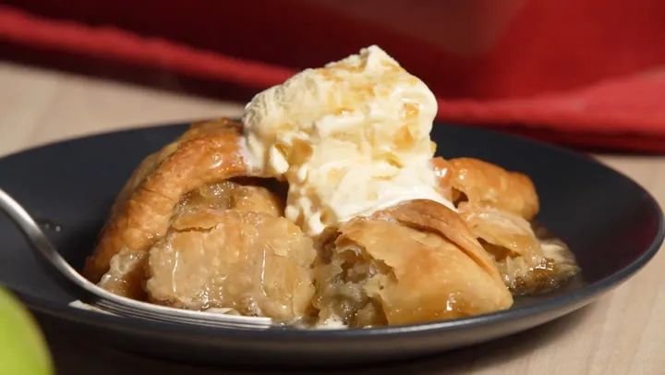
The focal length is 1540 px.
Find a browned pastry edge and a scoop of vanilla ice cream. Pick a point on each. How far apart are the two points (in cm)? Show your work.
Browned pastry edge: pixel (166, 187), depth ≈ 47.5 cm
Scoop of vanilla ice cream: pixel (344, 139), depth ≈ 47.1 cm
Offset in the image plane ≈ 5.7 cm
Depth offset = 47.5 - 47.1 = 0.4 cm
Total distance = sqrt(offset in the image plane^2 + depth offset^2) = sqrt(5.7^2 + 0.4^2) = 5.7 cm
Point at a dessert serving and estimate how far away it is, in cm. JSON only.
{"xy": [327, 212], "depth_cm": 46.3}
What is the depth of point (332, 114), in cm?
46.8
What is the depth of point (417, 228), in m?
0.457
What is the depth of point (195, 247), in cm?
44.9
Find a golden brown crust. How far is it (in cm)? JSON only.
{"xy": [402, 276], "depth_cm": 43.8}
